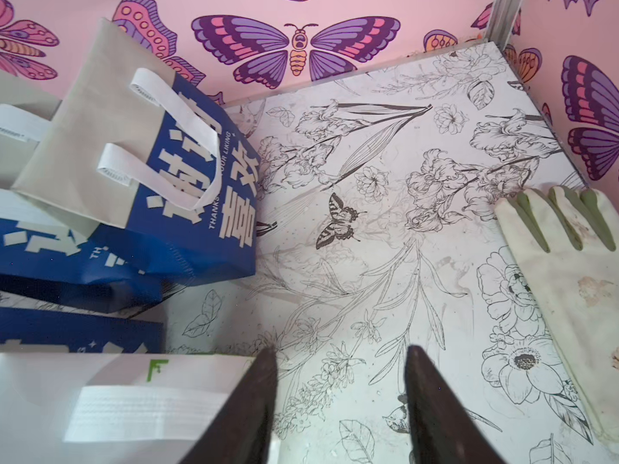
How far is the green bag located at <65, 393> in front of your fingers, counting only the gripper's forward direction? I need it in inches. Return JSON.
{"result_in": 1.7}

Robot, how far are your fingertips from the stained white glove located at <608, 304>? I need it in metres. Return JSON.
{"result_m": 0.395}

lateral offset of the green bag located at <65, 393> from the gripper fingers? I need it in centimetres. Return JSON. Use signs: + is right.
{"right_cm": -16.3}

